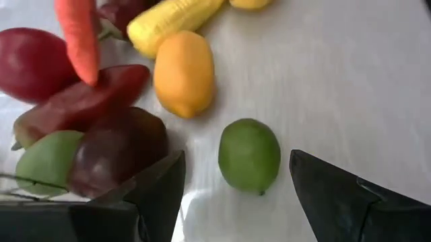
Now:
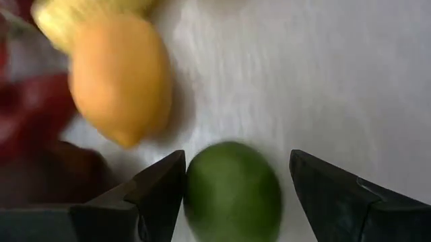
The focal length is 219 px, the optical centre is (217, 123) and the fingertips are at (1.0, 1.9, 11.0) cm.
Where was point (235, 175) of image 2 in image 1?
[251, 137]
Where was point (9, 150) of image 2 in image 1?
[97, 112]
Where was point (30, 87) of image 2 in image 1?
[119, 71]
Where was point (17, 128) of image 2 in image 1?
[105, 98]
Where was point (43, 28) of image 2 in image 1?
[132, 34]
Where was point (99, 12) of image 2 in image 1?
[171, 28]
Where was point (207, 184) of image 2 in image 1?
[231, 143]
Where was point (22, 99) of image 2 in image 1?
[112, 79]
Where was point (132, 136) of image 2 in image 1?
[189, 108]
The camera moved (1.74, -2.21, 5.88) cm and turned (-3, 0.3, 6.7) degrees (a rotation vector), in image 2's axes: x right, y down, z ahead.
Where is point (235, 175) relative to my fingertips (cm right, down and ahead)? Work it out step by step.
In image 1: (251, 137)
Lens distortion: small
Without the rotation = (251, 137) rotated by (3, -0.3, -6.7) degrees = (251, 122)
Shift in y = 122 - 175 = -53 px
Pixels from centre = 122 - 123 = -1 px
Depth = (focal length · move down - pixels from centre · move ahead) / shift = (219 · (-2.21) - (-1) · 5.88) / (-53) = (-483.99 - (-5.88)) / (-53) = -478.11 / (-53) = 9.0 cm
Right of the camera = (x - centre x) · depth / focal length = (235 - 217) · 9.0 / 219 = 0.7 cm
Down from the camera = (y - centre y) · depth / focal length = (175 - 123) · 9.0 / 219 = 2.1 cm
Offset = (right, down, depth) - fingertips = (0.7, 2.1, 9.0) - (1.0, 1.9, 11.0) = (-0.3, 0.2, -2.0) cm
If I closed now, would that point be between the fingertips? yes
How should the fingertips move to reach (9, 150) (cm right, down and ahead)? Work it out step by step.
In image 1: (97, 112)
Lens distortion: small
Without the rotation = (97, 112) rotated by (3, -0.3, -6.7) degrees = (94, 115)
Shift in x = 94 - 9 = 85 px
Pixels from centre = 94 - 217 = -123 px
Depth = (focal length · move right - pixels from centre · move ahead) / shift = (219 · 1.74 - (-123) · 5.88) / 85 = (381.06 - (-723.24)) / 85 = 1104.3 / 85 = 13.0 cm
Right of the camera ≈ -12.6 cm
Down from the camera ≈ 1.7 cm
Offset = (right, down, depth) - fingertips = (-12.6, 1.7, 13.0) - (1.0, 1.9, 11.0) = (-13.6, -0.2, 2.0) cm
If I closed now, would that point be between the fingertips? no
